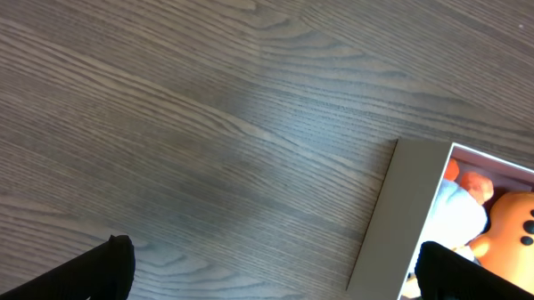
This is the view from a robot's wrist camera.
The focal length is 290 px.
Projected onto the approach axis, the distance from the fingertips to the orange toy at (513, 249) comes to 15.3 centimeters.
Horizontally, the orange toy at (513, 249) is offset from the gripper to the right.
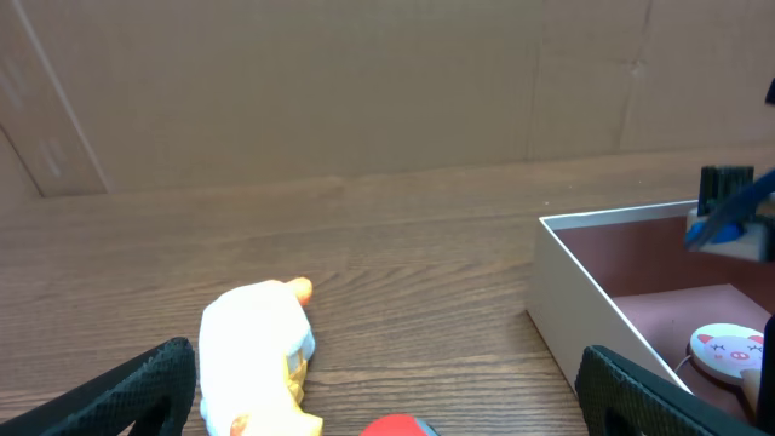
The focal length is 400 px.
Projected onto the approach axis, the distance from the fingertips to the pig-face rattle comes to 14.1 centimeters.
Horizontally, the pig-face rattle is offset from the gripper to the right.
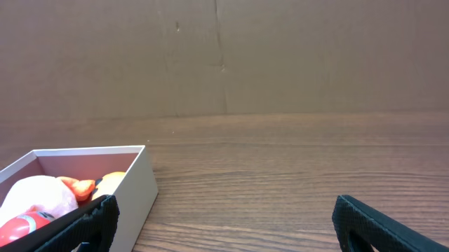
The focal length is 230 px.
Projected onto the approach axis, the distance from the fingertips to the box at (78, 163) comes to 23.5 centimeters.
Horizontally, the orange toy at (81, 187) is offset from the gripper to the left.
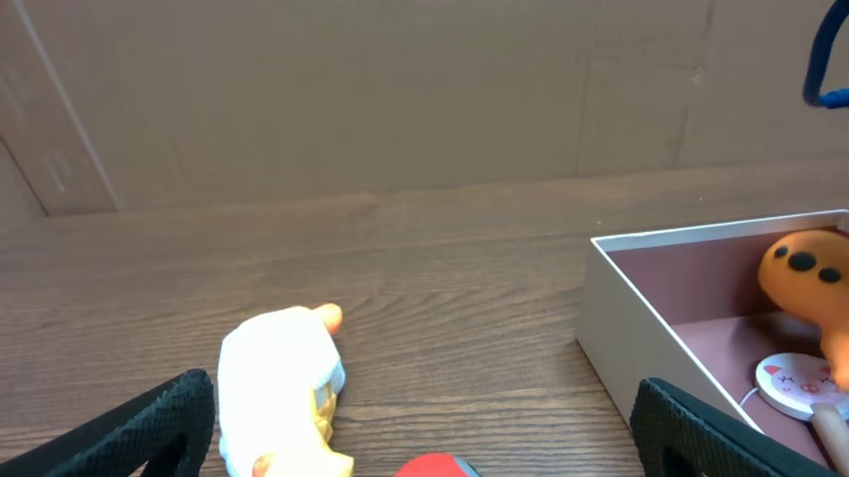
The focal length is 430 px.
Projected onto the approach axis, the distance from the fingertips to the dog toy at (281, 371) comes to 11.7 centimeters.
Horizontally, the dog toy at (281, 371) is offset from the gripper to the left.
